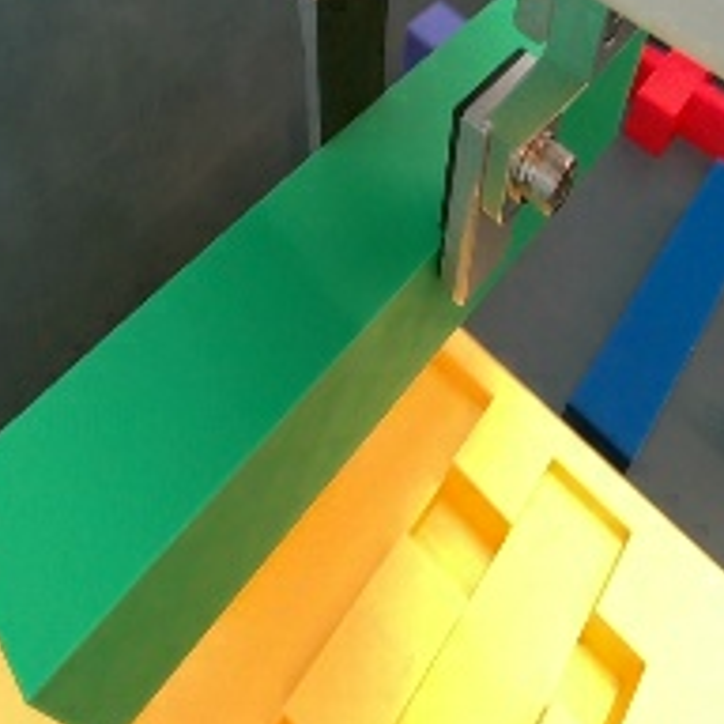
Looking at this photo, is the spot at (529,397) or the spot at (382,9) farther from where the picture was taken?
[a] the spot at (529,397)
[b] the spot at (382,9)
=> [a] the spot at (529,397)
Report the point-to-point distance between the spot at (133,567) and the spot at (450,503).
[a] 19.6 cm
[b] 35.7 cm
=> [a] 19.6 cm
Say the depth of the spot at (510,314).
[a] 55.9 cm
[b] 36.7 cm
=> [b] 36.7 cm
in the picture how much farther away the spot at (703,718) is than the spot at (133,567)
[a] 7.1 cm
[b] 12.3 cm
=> [b] 12.3 cm
